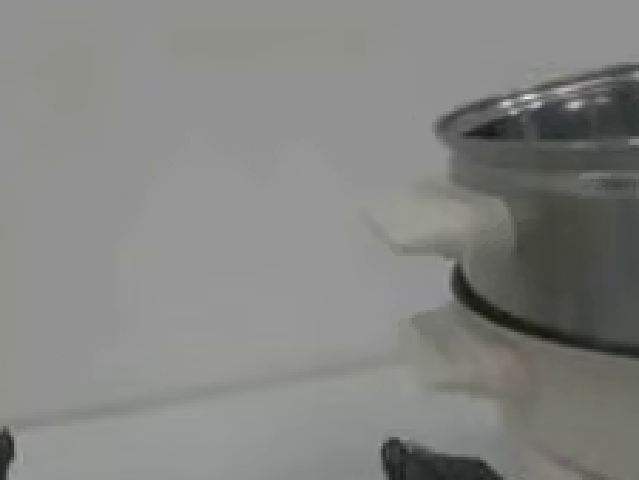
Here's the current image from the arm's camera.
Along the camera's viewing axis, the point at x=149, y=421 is 711 mm out.
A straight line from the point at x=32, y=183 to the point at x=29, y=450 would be 209 mm long.
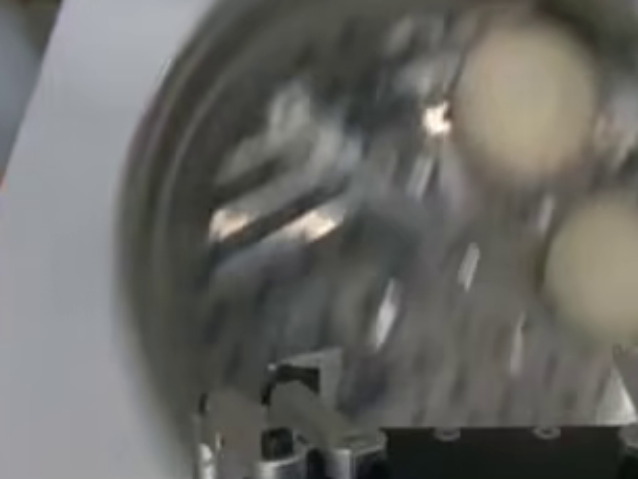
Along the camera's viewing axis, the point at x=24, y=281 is 481 mm out.
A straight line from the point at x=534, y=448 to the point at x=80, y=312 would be 383 mm long.
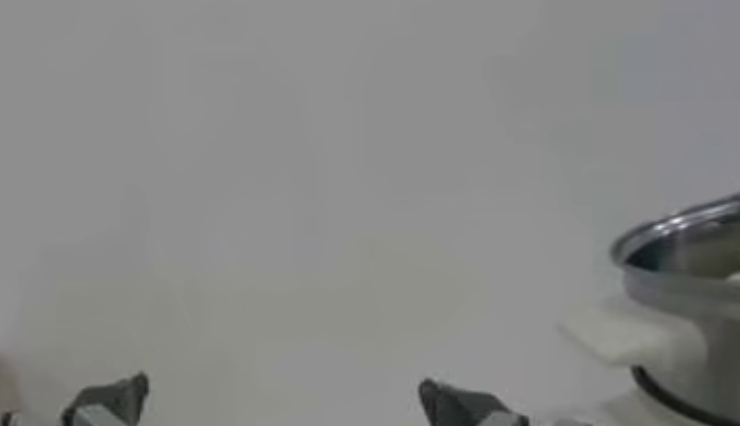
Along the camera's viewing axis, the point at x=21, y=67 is 720 mm out.
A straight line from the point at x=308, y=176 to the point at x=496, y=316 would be 243 mm long.
